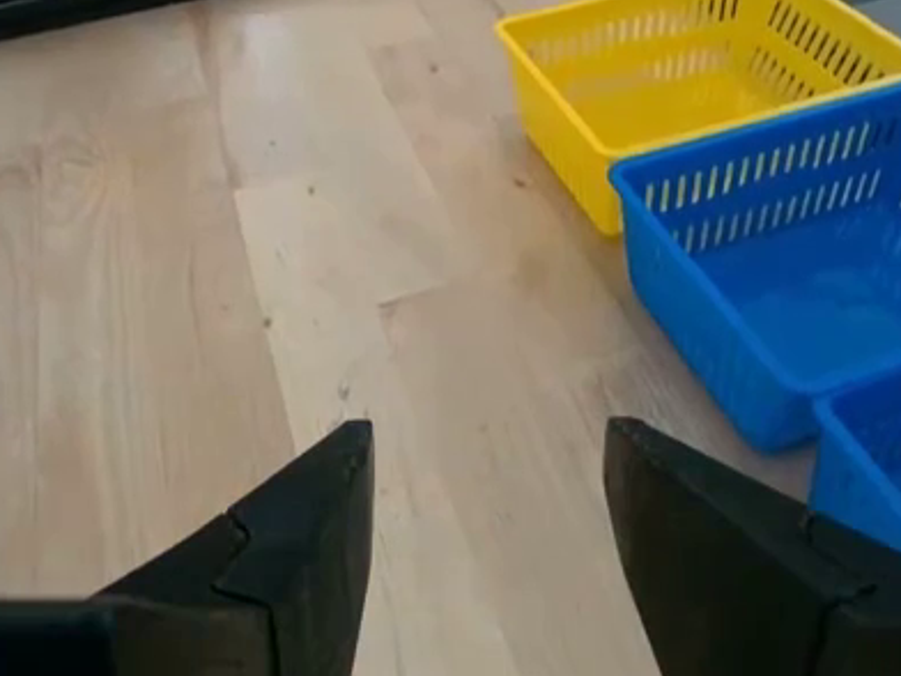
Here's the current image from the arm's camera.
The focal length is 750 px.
Q: Does the yellow container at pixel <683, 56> appear on the right-hand side relative to the gripper? True or false?
A: true
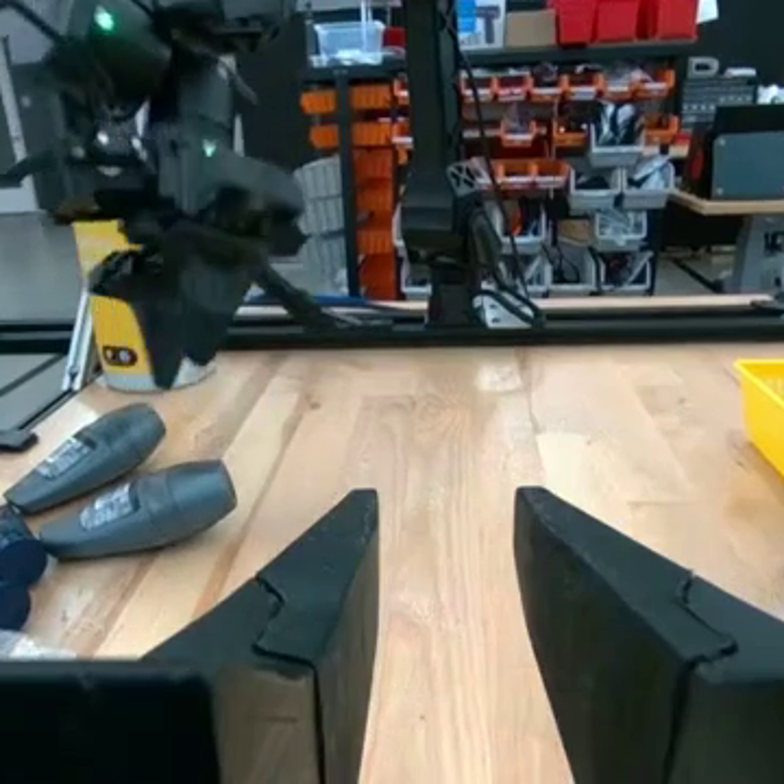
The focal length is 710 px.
Q: Does the dark grey oblong bottle at pixel <107, 447> appear on the right-hand side relative to the gripper? True or false?
A: false
